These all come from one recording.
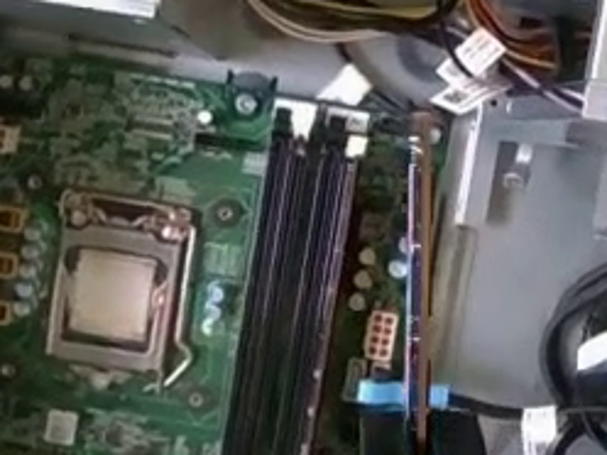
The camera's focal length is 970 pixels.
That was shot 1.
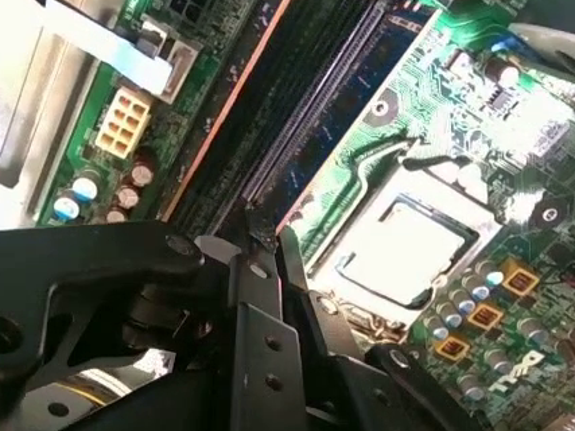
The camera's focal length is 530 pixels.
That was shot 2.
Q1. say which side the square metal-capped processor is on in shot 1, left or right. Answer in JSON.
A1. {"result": "left"}

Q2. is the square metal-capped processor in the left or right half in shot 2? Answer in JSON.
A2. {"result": "right"}

